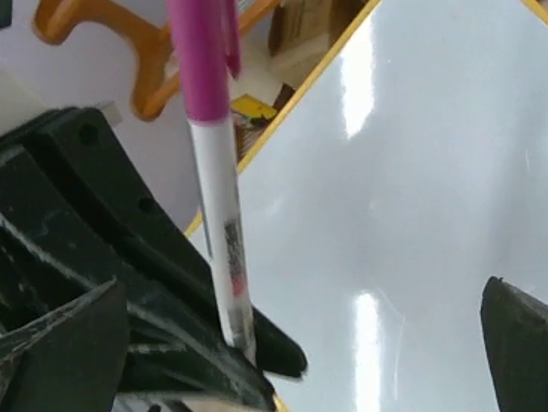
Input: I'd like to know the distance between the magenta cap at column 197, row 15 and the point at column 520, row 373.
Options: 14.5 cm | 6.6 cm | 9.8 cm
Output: 9.8 cm
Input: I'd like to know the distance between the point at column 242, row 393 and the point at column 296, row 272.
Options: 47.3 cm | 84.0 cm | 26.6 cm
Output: 26.6 cm
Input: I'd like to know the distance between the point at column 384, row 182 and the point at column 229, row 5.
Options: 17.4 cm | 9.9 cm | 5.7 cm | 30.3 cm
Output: 30.3 cm
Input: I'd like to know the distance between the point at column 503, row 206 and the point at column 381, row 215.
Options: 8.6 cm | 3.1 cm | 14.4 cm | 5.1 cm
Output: 8.6 cm
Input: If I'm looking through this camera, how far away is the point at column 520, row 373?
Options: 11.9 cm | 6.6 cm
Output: 11.9 cm
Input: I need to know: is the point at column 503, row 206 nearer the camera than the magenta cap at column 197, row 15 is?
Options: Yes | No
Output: No
